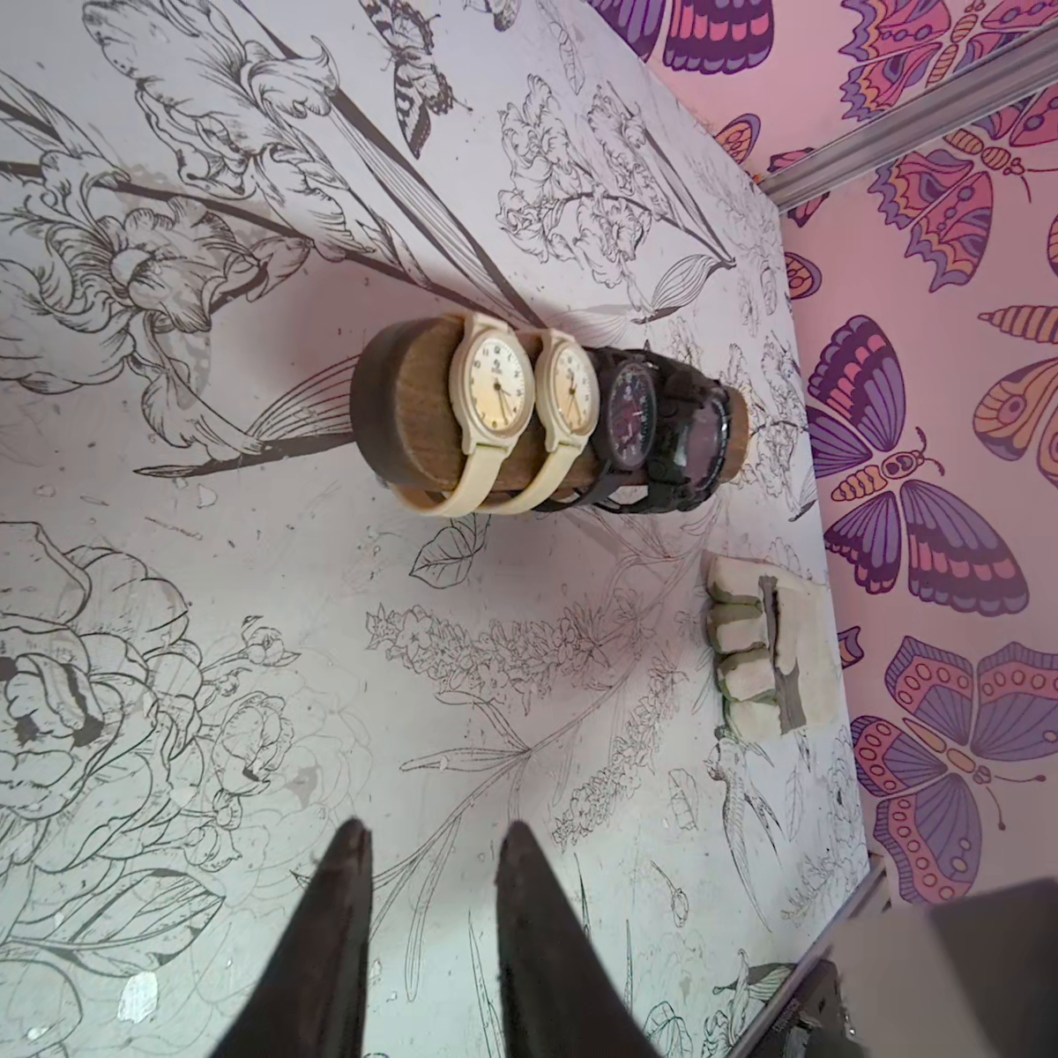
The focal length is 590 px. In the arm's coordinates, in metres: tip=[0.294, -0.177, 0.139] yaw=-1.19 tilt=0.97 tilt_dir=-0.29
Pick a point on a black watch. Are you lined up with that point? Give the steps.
Black watch: pixel (694, 413)
Where the gripper would land, going straight down: (167, 764)
Offset right in the picture ≈ 0.163 m
Offset up in the picture ≈ 0.123 m
Picture right, in the arm's axes = (cos(yaw), sin(yaw)) = (cos(-1.19), sin(-1.19)) = (0.372, -0.928)
Picture up, in the arm's axes = (-sin(yaw), cos(yaw)) = (0.928, 0.372)
Move = offset right × picture right + offset up × picture up = 0.163 × (0.372, -0.928) + 0.123 × (0.928, 0.372) = (0.175, -0.106) m
New position = tip + move = (0.294, -0.177) + (0.175, -0.106) = (0.469, -0.283) m
Distance to move = √(0.175² + (-0.106)²) = 0.205 m
Lined up (within 0.02 m)? 0.205 ≥ 0.02, so no
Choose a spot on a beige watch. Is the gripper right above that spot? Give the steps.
Beige watch: pixel (488, 365)
Where the gripper would land, going straight down: (167, 764)
Offset right in the picture ≈ 0.051 m
Offset up in the picture ≈ 0.110 m
Picture right, in the arm's axes = (cos(yaw), sin(yaw)) = (cos(-1.19), sin(-1.19)) = (0.372, -0.928)
Picture up, in the arm's axes = (-sin(yaw), cos(yaw)) = (0.928, 0.372)
Move = offset right × picture right + offset up × picture up = 0.051 × (0.372, -0.928) + 0.110 × (0.928, 0.372) = (0.121, -0.006) m
New position = tip + move = (0.294, -0.177) + (0.121, -0.006) = (0.415, -0.183) m
Distance to move = √(0.121² + (-0.006)²) = 0.121 m
Lined up (within 0.02 m)? 0.121 ≥ 0.02, so no
